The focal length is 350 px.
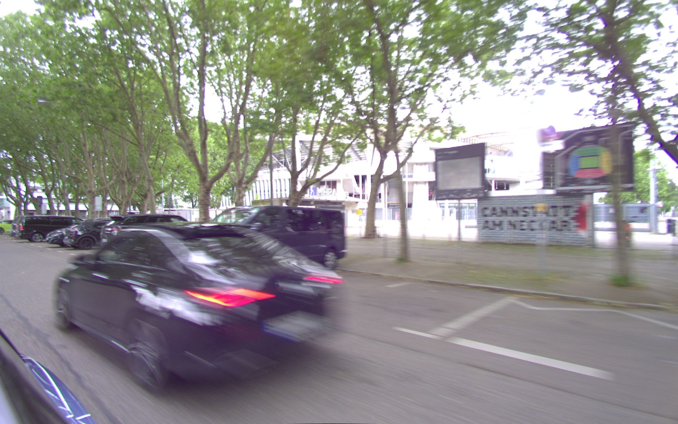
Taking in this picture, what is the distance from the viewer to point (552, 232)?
16492mm

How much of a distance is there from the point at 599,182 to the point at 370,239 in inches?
438

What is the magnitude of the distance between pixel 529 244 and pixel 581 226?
2.21 m

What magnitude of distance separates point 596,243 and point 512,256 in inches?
293

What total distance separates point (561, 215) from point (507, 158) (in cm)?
743

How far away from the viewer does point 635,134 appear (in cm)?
1419

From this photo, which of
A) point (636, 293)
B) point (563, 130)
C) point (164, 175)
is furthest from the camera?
point (164, 175)

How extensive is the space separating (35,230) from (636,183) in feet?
115

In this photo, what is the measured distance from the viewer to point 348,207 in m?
43.3

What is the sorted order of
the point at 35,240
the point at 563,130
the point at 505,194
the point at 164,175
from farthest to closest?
1. the point at 164,175
2. the point at 35,240
3. the point at 505,194
4. the point at 563,130

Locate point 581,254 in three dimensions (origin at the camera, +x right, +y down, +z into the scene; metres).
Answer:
(9.04, 1.56, 12.87)

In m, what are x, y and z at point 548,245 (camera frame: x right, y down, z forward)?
(9.60, 1.48, 15.78)

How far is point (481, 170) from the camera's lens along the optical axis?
18.2m

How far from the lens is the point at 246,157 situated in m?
29.3

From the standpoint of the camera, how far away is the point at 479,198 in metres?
18.3

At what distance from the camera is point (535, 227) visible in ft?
55.8

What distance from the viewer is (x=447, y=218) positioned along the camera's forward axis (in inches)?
1361

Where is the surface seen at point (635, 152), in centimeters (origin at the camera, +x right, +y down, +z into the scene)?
(1213, -228, 1416)

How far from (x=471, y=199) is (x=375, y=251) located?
19.9ft

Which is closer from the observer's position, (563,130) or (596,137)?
(563,130)

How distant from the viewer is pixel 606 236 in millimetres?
23335

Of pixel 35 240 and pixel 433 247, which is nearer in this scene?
pixel 433 247

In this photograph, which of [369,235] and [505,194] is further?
[369,235]
